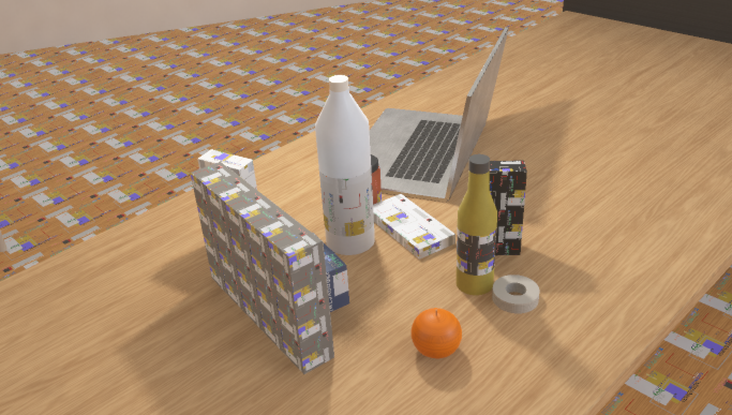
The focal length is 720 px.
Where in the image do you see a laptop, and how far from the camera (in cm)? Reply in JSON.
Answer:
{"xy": [432, 139], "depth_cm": 157.2}

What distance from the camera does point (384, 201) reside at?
1357 mm

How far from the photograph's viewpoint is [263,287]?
102.7 centimetres

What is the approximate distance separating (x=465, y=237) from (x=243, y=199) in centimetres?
33.9

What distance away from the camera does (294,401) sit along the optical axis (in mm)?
980

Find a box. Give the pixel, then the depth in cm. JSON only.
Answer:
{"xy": [266, 265], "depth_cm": 98.3}

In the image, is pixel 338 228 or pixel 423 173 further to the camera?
pixel 423 173

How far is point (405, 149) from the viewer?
1541 millimetres

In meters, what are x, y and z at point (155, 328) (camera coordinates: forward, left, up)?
(1.117, 0.329, -0.190)

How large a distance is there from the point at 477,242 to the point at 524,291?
0.120 metres

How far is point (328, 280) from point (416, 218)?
0.270 metres

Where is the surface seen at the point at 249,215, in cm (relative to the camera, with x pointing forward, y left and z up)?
(99.4, 16.2, -1.0)

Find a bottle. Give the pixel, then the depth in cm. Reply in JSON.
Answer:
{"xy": [476, 232], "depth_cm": 108.3}

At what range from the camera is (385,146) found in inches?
61.44

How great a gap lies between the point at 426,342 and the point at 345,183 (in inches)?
12.13

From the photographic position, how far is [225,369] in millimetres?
1037

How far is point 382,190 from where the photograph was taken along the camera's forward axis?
4.644 ft

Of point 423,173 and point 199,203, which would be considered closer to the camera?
point 199,203

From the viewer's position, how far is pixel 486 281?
44.82 inches
